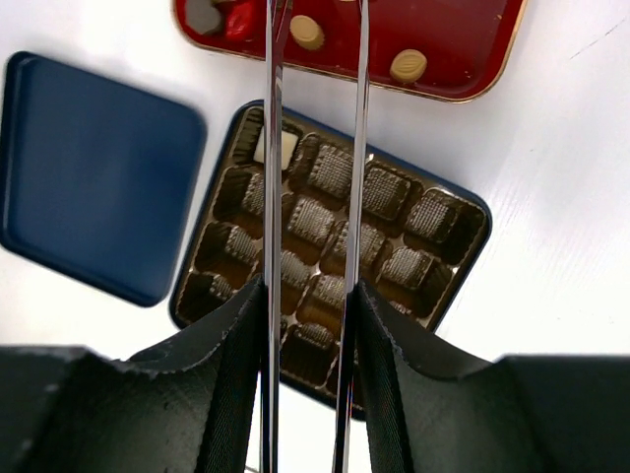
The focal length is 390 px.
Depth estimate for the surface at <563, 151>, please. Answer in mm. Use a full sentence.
The surface at <563, 151> lies at roughly 271 mm from the camera.
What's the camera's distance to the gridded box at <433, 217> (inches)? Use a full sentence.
Relative to the camera, the gridded box at <433, 217> sits at a depth of 11.5 in.
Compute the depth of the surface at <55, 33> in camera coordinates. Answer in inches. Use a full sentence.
The camera is separated from the surface at <55, 33> by 12.6 in.
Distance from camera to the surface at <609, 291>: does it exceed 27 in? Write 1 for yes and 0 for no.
0
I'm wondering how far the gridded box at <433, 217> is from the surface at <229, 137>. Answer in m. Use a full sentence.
In the real scene, the surface at <229, 137> and the gridded box at <433, 217> are separated by 0.160 m, point to point.
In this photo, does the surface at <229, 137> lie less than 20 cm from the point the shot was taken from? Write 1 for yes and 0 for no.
0
